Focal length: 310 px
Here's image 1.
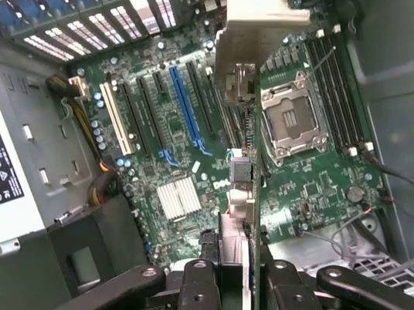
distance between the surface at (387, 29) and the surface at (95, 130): 0.329 m
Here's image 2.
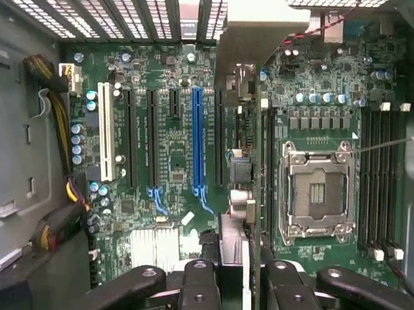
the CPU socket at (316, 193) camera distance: 0.293 m
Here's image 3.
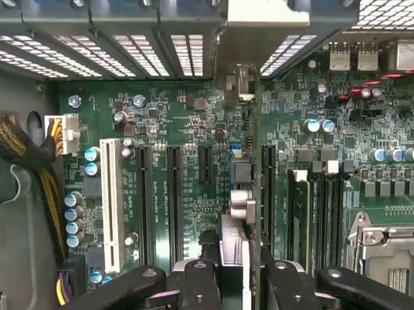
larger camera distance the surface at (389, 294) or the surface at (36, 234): the surface at (36, 234)
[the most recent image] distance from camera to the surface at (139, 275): 0.101 m
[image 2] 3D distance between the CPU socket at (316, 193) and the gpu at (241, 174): 0.189 m
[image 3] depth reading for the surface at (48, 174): 0.182 m
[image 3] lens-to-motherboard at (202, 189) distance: 0.205 m
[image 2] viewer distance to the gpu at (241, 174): 0.130 m
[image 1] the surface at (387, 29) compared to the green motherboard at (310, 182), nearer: the surface at (387, 29)
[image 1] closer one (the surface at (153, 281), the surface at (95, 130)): the surface at (153, 281)
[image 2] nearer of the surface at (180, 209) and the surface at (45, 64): the surface at (45, 64)
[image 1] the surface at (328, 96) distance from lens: 0.364 m
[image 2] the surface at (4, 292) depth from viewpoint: 0.162 m
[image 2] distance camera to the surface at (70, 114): 0.277 m
